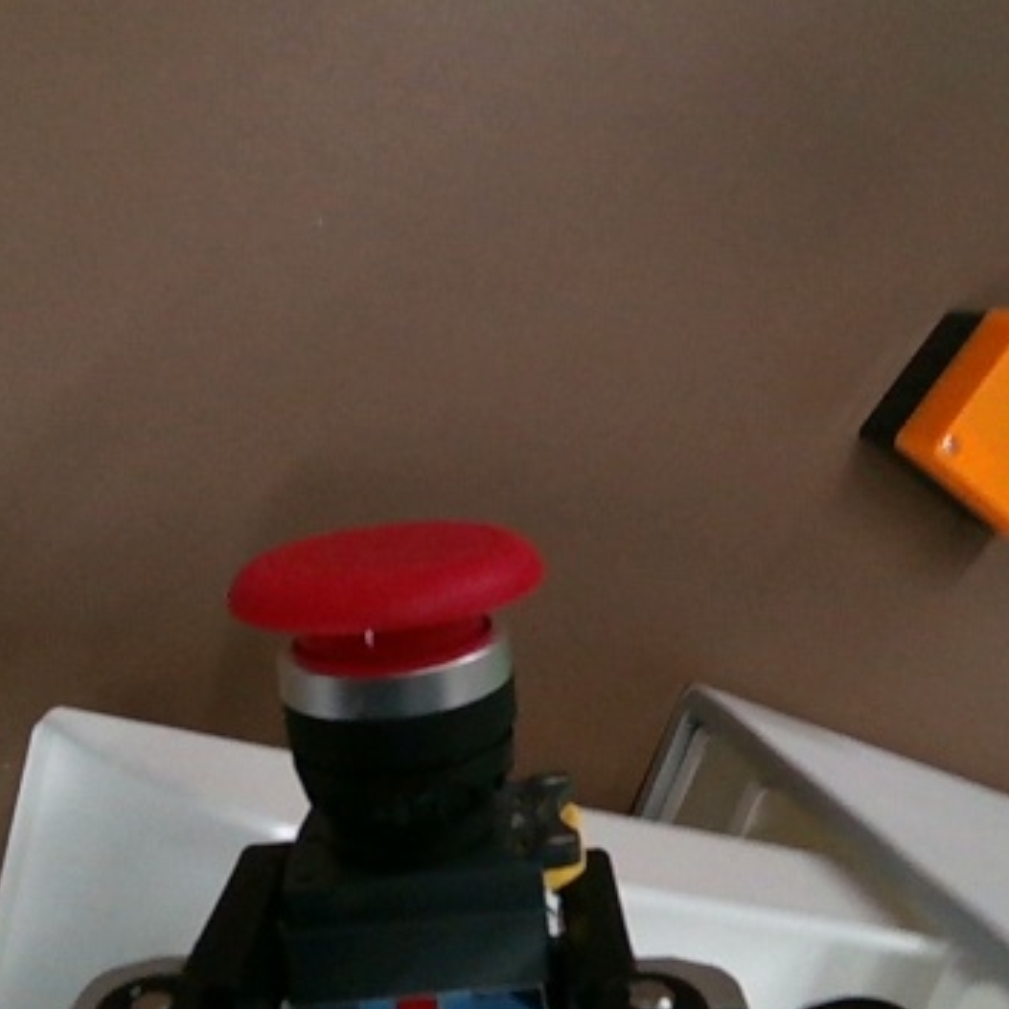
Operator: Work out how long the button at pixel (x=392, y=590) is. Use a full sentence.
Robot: The longest visible dimension of the button at pixel (x=392, y=590) is 38mm.
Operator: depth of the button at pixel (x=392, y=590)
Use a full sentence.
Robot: The distance between the lens and the button at pixel (x=392, y=590) is 138mm.
